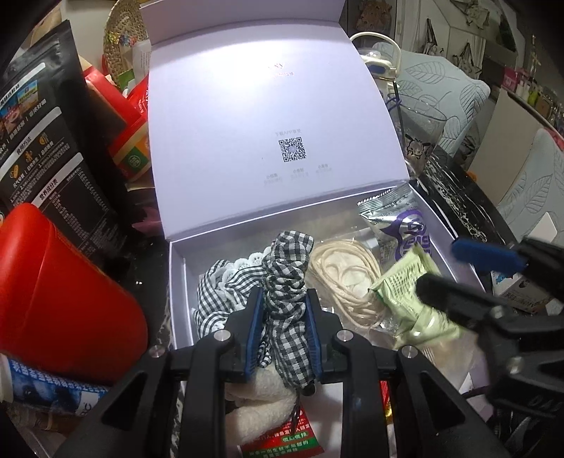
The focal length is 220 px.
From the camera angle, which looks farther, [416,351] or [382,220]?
[382,220]

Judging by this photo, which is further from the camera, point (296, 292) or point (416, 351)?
point (296, 292)

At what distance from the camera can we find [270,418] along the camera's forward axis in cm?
8.0

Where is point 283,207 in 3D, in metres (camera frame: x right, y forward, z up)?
(0.002, 0.160, 0.023)

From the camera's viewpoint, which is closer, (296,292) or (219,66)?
(296,292)

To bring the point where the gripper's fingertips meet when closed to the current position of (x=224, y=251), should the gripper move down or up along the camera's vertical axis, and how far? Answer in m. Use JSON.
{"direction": "up", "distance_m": 0.024}

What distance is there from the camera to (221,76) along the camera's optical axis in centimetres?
14.5

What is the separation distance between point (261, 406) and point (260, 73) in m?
0.238

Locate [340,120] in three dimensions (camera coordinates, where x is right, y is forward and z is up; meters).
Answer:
(0.052, 0.163, 0.102)

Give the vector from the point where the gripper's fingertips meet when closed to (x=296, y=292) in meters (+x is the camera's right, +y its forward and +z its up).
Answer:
(0.008, -0.022, 0.007)

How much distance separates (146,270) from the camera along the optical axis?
0.201 metres

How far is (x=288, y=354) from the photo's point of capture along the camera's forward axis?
0.309ft

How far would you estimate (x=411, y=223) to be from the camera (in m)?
0.149

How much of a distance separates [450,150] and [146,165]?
0.547 metres

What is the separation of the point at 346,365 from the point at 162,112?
0.209 m

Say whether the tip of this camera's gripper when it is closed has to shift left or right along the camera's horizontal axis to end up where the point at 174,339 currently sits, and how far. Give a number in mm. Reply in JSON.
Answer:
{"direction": "left", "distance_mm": 63}

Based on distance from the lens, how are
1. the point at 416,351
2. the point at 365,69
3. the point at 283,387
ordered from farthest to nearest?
the point at 365,69, the point at 283,387, the point at 416,351

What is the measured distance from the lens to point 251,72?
149 millimetres

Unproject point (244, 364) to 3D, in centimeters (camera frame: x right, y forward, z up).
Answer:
(-1.3, 6.7, -4.5)

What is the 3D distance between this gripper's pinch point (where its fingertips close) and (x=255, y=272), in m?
0.022

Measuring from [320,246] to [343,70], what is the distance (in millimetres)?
177

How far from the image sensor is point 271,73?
15.2 centimetres

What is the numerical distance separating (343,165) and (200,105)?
0.129 m

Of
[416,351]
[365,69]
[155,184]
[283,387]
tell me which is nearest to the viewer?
[416,351]

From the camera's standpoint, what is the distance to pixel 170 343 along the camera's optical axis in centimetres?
15.8

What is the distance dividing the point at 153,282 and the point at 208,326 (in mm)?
122

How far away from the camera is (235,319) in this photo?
0.301 ft
